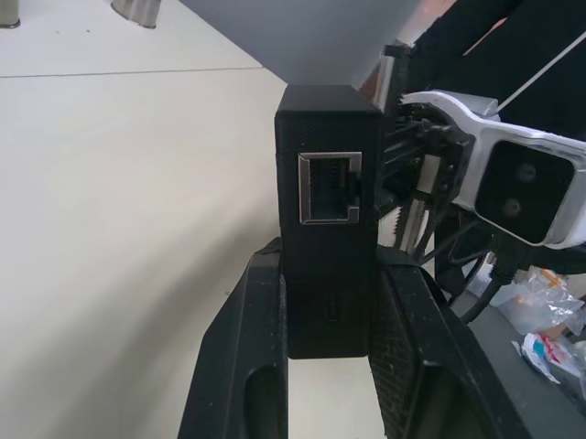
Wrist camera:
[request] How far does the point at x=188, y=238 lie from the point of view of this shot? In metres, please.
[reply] About 0.249 m.
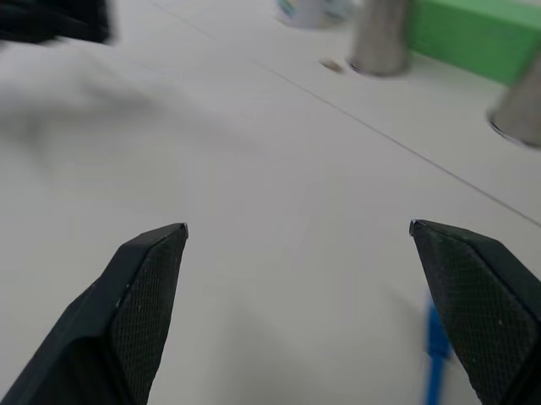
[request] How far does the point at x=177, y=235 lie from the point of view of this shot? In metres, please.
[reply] About 0.097 m.
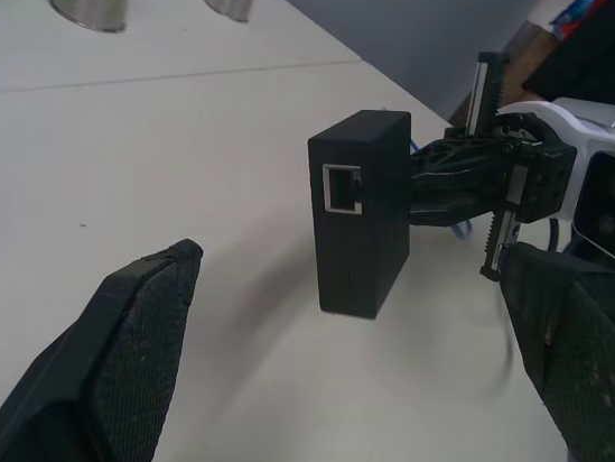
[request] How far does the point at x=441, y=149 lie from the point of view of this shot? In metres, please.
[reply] About 0.197 m.
